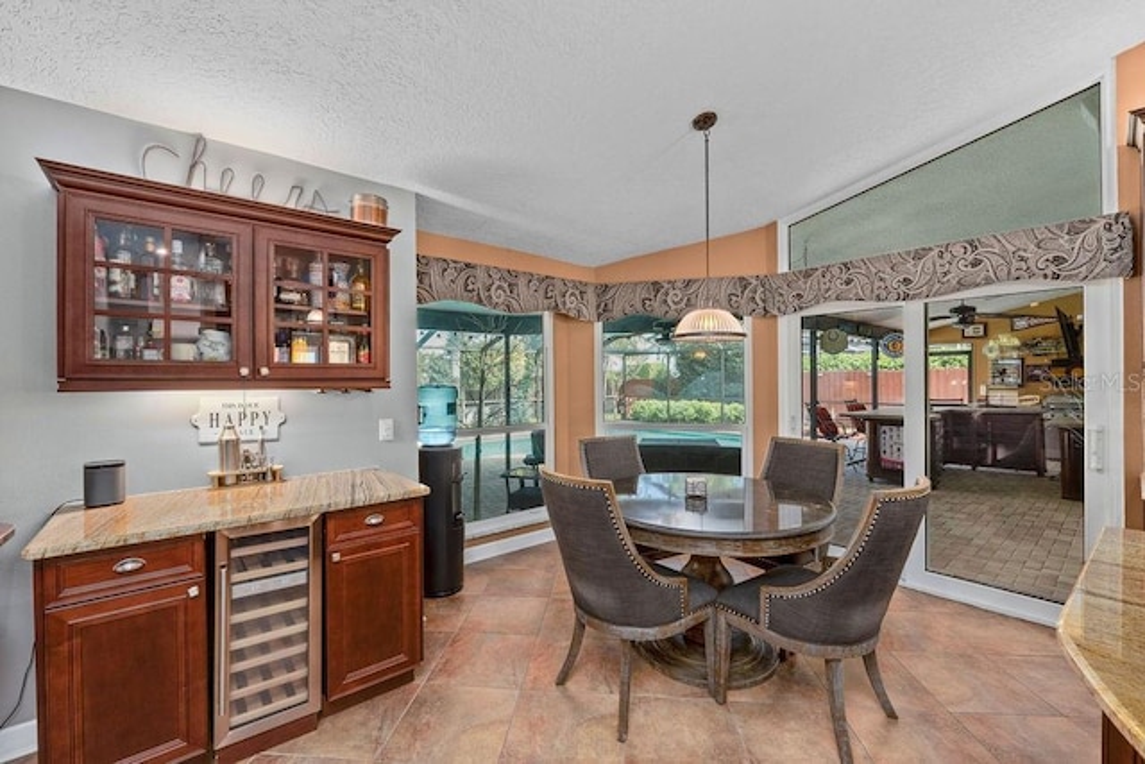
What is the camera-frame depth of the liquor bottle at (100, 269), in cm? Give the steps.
Edges: (96, 227), (98, 303)
Physical size parallel to the image plane ≈ 28.9 cm
Size in the image = √((98 − 96)² + (303 − 227)²) = 76 px
Focal length ≈ 500 px
Depth = focal length × physical size / size in the image = 500 × 28.9 / 76 = 190.1 cm
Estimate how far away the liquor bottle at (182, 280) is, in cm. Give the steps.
Edges: (181, 240), (180, 303)
Physical size parallel to the image plane ≈ 26.1 cm
Size in the image = √((181 − 180)² + (303 − 240)²) = 63 px
Depth = focal length × physical size / size in the image = 500 × 26.1 / 63 = 207.1 cm
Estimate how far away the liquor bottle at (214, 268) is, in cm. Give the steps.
Edges: (215, 241), (215, 304)
Physical size parallel to the image plane ≈ 26.7 cm
Size in the image = 304 − 241 = 63 px
Depth = focal length × physical size / size in the image = 500 × 26.7 / 63 = 211.9 cm
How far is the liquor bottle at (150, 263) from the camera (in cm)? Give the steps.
Edges: (148, 235), (154, 303)
Physical size parallel to the image plane ≈ 27.0 cm
Size in the image = √((154 − 148)² + (303 − 235)²) = 68 px
Depth = focal length × physical size / size in the image = 500 × 27.0 / 68 = 198.5 cm
